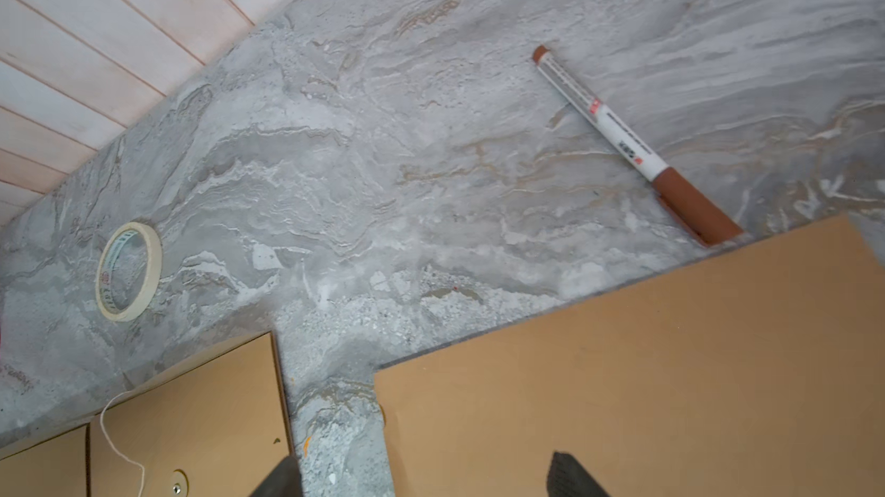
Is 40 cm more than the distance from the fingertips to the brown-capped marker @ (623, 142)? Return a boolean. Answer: true
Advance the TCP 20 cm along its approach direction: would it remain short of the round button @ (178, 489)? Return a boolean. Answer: false
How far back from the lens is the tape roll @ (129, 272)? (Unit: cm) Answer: 36.8 cm
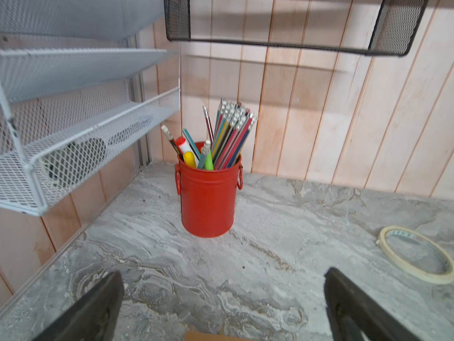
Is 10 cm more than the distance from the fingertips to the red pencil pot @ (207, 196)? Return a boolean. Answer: false
